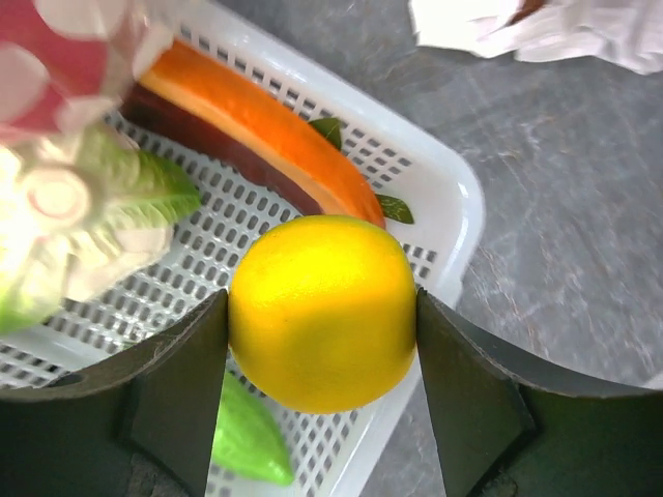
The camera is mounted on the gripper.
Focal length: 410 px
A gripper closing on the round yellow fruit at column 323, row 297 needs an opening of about 6 cm.
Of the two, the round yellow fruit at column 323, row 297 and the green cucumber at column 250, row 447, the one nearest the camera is the round yellow fruit.
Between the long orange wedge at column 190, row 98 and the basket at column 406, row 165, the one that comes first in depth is the long orange wedge.
